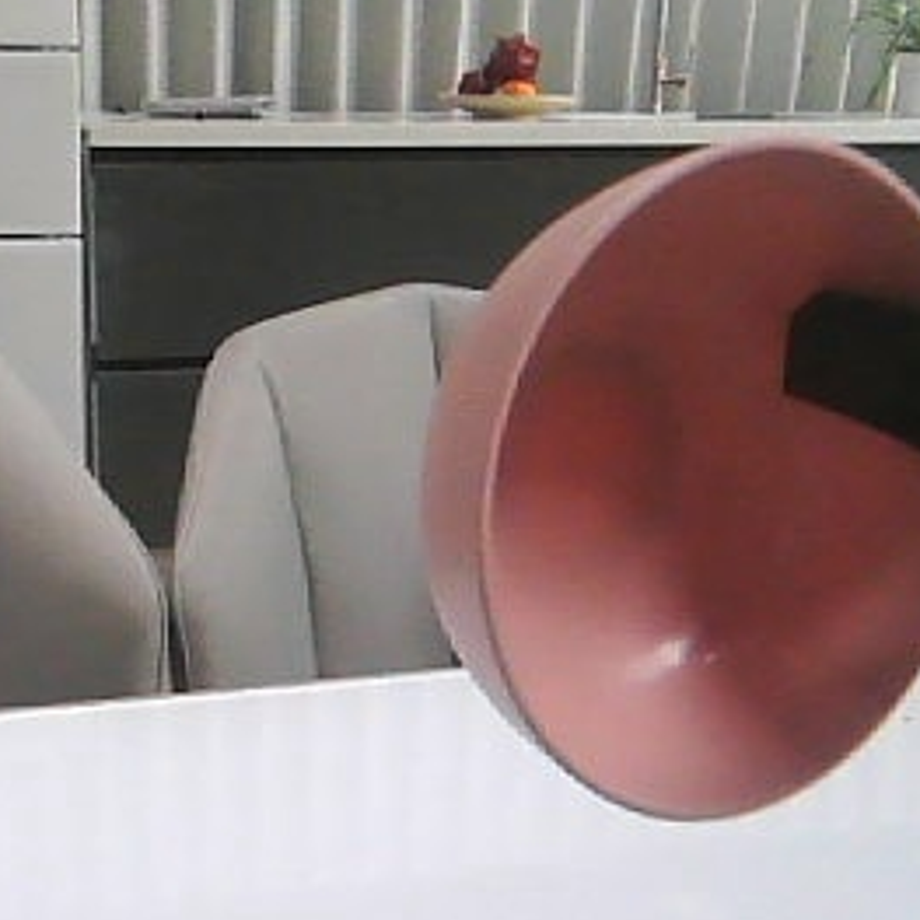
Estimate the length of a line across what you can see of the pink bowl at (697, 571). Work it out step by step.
True size ≈ 12.8 cm
Edges: (689, 155), (714, 812)
Apparent size = √((714 - 689)² + (812 - 155)²) = 657 px
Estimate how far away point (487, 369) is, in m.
0.316
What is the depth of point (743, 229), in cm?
35.1
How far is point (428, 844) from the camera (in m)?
0.756
